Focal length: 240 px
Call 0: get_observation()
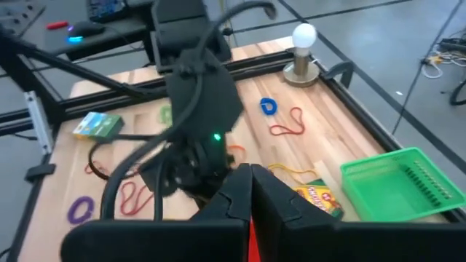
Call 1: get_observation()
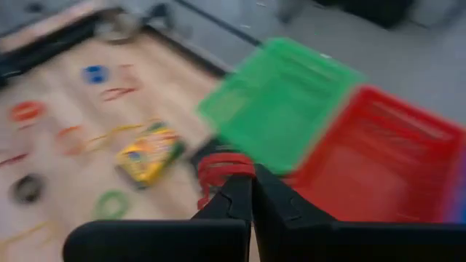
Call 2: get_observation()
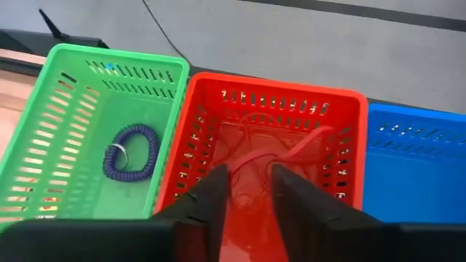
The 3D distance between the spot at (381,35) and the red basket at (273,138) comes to 1.374 m.
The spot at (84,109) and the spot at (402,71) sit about 1.398 m from each other.
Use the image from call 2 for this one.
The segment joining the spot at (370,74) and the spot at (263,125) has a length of 1.217 m.
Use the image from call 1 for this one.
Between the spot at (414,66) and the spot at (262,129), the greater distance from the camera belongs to the spot at (414,66).
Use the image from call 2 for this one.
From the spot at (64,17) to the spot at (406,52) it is 2.062 m.
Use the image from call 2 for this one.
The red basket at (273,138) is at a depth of 0.201 m.
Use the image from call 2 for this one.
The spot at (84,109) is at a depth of 0.208 m.
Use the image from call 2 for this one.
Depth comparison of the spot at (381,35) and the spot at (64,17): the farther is the spot at (64,17).
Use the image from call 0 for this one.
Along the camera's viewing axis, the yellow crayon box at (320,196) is 0.407 m out.
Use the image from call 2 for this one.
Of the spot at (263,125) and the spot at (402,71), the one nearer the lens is the spot at (263,125).
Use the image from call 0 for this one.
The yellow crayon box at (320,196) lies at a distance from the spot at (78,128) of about 0.568 m.
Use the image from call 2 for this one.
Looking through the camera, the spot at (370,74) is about 1.173 m away.
